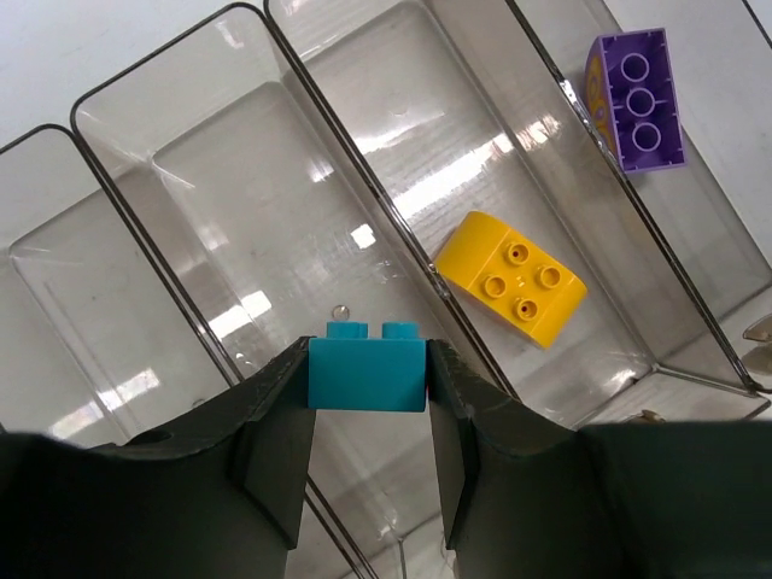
Could you tell me whether the yellow brick would fit into a gap 2 inches wide?
Yep.
Along whichever side is longest, how long is the yellow brick?
Roughly 2.3 inches.
Estimate the true distance between the purple lego seen at (629, 77) and the yellow brick seen at (486, 258).
Somewhere around 4.6 inches.
